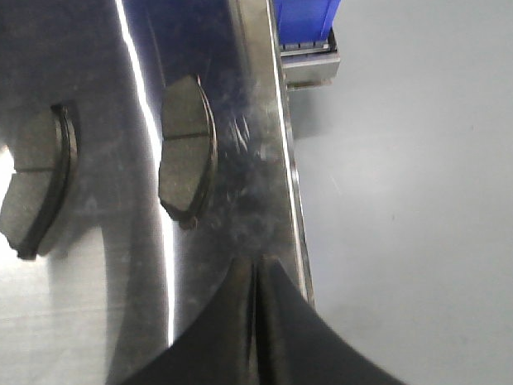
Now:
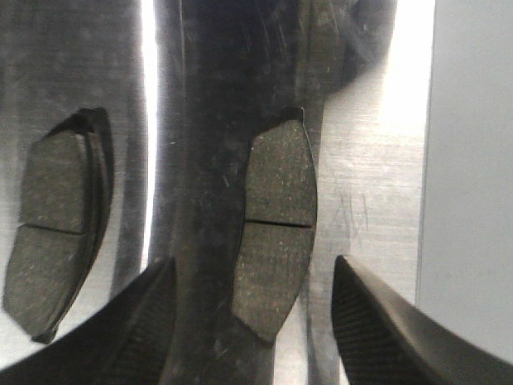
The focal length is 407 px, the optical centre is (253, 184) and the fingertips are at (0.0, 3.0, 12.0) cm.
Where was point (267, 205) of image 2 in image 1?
[176, 125]
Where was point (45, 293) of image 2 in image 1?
[28, 211]
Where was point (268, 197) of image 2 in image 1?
[176, 121]
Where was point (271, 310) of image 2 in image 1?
[185, 189]
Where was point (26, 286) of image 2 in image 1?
[15, 209]
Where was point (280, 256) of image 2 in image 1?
[187, 154]
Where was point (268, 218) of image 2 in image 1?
[177, 133]
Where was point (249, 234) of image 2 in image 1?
[166, 146]
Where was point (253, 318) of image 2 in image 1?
[173, 198]
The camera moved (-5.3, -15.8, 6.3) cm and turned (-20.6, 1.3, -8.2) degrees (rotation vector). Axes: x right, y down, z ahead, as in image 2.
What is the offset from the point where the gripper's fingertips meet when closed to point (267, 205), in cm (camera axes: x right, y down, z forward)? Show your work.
Same point in image 1: (176, 125)
Lens distortion: small
Without the rotation = (176, 125) rotated by (20.6, -1.3, 8.2) degrees = (177, -54)
Disparity in y = -54 - 205 = -259 px
Pixels from centre = -54 - 184 = -238 px
Depth = (focal length · move down - pixels from centre · move ahead) / disparity = (407 · (-15.8) - (-238) · 6.3) / (-259) = (-6430.6 - (-1499.4)) / (-259) = -4931.2 / (-259) = 19.0 cm
Right of the camera = (x - centre x) · depth / focal length = (267 - 253) · 19.0 / 407 = 0.7 cm
Down from the camera = (y - centre y) · depth / focal length = (205 - 184) · 19.0 / 407 = 1.0 cm
From the fingertips = (right, down, depth) - fingertips = (0.7, 1.0, 19.0) - (0.0, 3.0, 12.0) = (0.7, -2.0, 7.0) cm
Is that point where the fingertips would close? no
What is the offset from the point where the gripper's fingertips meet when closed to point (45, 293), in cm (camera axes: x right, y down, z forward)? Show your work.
Same point in image 1: (28, 211)
Lens distortion: small
Without the rotation = (28, 211) rotated by (20.6, -1.3, 8.2) degrees = (12, 24)
Disparity in y = 24 - 293 = -269 px
Pixels from centre = 24 - 184 = -160 px
Depth = (focal length · move down - pixels from centre · move ahead) / disparity = (407 · (-15.8) - (-160) · 6.3) / (-269) = (-6430.6 - (-1008)) / (-269) = -5422.6 / (-269) = 20.2 cm
Right of the camera ≈ -10.2 cm
Down from the camera ≈ 5.3 cm
From the fingertips = (right, down, depth) - fingertips = (-10.2, 5.3, 20.2) - (0.0, 3.0, 12.0) = (-10.2, 2.3, 8.2) cm
Is that point where the fingertips would close? no
